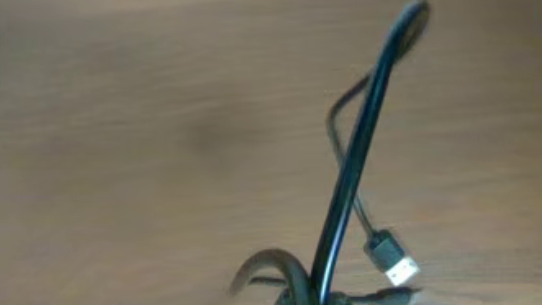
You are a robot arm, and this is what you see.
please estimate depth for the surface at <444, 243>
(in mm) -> Around 394 mm.
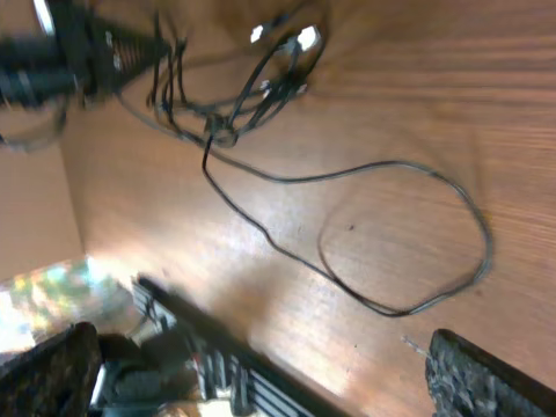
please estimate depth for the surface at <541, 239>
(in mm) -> Around 230 mm.
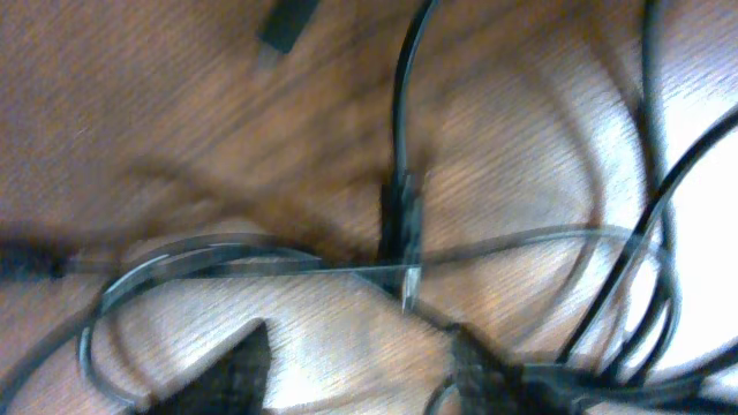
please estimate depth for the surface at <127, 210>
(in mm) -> Around 105 mm.
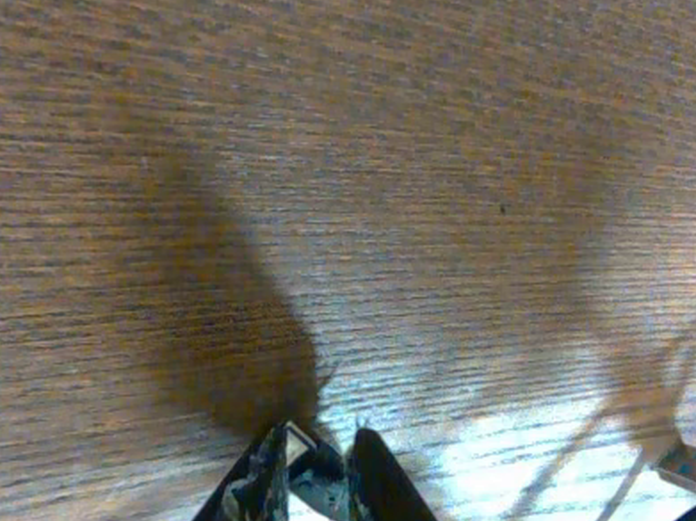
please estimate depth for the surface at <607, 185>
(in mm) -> Around 118 mm.
